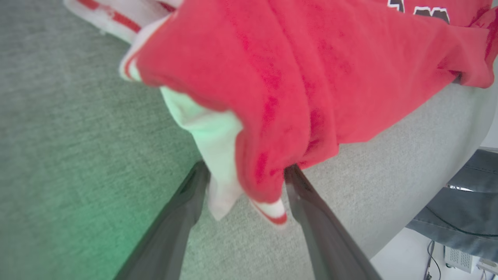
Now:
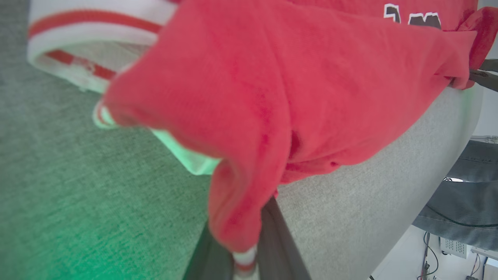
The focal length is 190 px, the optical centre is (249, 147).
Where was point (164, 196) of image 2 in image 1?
[168, 146]
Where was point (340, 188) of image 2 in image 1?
[333, 168]
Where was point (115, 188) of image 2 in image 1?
[126, 131]
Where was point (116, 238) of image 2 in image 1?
[123, 176]
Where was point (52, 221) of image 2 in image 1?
[71, 152]
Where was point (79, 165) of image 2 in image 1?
[98, 107]
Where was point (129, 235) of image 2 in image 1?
[134, 176]
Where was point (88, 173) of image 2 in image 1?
[105, 115]
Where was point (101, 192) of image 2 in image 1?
[115, 133]
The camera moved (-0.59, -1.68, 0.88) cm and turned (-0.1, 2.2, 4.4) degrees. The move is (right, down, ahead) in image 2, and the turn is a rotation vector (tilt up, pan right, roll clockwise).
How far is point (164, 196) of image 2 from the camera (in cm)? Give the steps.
In image 1: (168, 146)
Lens distortion: small
With the camera's turn undone = (168, 146) rotated by (0.1, -2.2, -4.4) degrees = (159, 152)
Disparity in y = 152 - 196 = -44 px
Pixels from centre = 152 - 147 = 5 px
Depth = (focal length * move down - pixels from centre * move ahead) / disparity = (190 * (-1.68) - 5 * 0.88) / (-44) = (-319.2 - 4.4) / (-44) = -323.6 / (-44) = 7.4 cm
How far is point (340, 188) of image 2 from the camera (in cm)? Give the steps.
In image 1: (333, 168)
Lens distortion: small
With the camera's turn undone = (333, 168) rotated by (0.1, -2.2, -4.4) degrees = (326, 161)
Disparity in y = 161 - 188 = -27 px
Pixels from centre = 161 - 147 = 14 px
Depth = (focal length * move down - pixels from centre * move ahead) / disparity = (190 * (-1.68) - 14 * 0.88) / (-27) = (-319.2 - 12.32) / (-27) = -331.52 / (-27) = 12.3 cm
